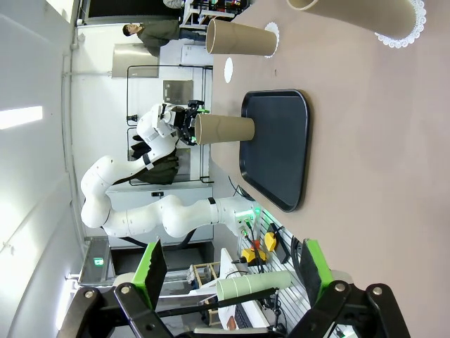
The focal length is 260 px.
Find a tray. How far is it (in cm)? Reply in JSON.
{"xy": [272, 158], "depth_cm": 62.3}
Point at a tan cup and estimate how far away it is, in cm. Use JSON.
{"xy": [227, 38], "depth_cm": 50.3}
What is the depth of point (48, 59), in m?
2.583
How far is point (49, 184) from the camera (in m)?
2.879
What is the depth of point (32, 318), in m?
1.736
